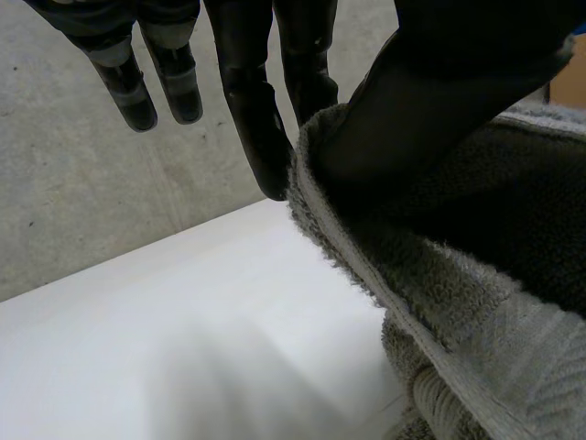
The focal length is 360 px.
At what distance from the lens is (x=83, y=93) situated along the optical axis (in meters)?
0.561

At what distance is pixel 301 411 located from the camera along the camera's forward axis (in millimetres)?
229

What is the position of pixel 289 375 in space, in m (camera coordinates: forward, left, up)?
(0.259, 0.003, -0.110)

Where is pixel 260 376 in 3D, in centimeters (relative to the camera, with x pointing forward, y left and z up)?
(26.6, 2.5, -11.4)

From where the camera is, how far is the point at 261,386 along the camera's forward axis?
0.256m

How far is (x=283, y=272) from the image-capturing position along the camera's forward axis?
1.350ft

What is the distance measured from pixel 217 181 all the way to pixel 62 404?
46.3cm

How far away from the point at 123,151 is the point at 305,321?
464 millimetres

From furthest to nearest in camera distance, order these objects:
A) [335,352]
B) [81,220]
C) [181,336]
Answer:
[81,220] > [181,336] > [335,352]

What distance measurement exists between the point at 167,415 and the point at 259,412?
0.071 meters

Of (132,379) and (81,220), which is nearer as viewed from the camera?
(132,379)

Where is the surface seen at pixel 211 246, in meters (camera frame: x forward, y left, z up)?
(0.557, 0.127, -0.036)

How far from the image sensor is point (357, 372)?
0.247 meters

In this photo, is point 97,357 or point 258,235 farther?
point 258,235

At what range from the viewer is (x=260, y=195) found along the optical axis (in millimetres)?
741

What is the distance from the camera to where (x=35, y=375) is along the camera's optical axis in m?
0.342

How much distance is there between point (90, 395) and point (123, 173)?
407 millimetres

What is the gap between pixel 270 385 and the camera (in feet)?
0.836

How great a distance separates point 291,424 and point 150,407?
11.4 centimetres

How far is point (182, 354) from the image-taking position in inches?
12.39

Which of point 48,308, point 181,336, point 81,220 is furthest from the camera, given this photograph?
point 81,220

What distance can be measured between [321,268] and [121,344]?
8.61 inches

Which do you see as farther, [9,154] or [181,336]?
[9,154]
